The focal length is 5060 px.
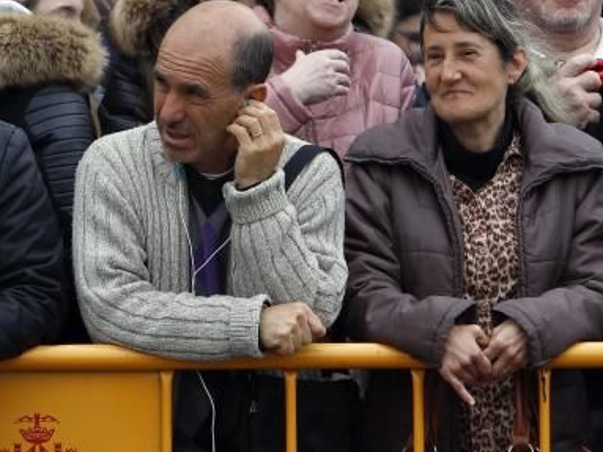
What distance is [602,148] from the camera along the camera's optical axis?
12036 mm

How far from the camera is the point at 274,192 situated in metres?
11.3

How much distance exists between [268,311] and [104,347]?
433 millimetres

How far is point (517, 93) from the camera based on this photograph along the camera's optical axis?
12.2 meters

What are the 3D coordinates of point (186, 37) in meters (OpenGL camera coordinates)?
(-0.26, 0.43, -11.56)

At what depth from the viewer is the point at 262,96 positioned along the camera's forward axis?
38.3 ft

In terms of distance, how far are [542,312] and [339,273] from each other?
471mm

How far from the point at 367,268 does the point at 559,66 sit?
1313mm

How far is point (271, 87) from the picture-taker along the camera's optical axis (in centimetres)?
1256

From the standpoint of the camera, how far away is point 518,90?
12175 millimetres

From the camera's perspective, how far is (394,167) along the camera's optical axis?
11.9m

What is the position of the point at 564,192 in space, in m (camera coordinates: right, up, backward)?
(0.61, 0.08, -11.82)

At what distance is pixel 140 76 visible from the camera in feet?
43.7

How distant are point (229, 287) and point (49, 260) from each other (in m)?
0.41

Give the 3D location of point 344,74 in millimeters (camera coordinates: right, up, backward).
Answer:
(106, 376, -12579)

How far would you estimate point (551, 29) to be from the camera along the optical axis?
13074mm

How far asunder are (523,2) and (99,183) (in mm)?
1972

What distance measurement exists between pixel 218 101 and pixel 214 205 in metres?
0.30
